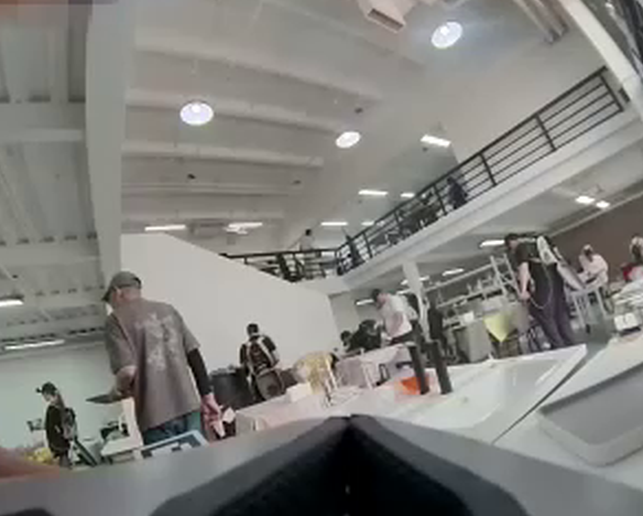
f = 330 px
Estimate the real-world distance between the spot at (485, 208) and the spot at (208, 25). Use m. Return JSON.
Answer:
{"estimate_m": 5.16}
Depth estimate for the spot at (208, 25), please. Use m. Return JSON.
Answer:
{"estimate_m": 3.87}
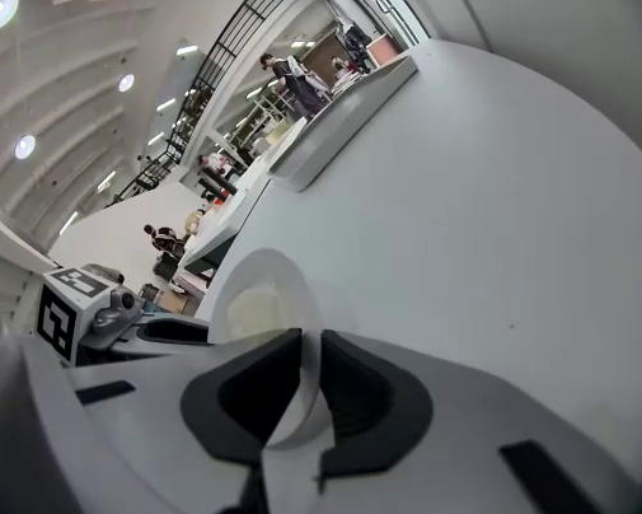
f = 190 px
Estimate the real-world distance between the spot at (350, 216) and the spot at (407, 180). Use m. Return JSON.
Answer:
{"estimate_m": 0.07}
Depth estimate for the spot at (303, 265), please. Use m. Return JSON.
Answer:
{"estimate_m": 0.21}
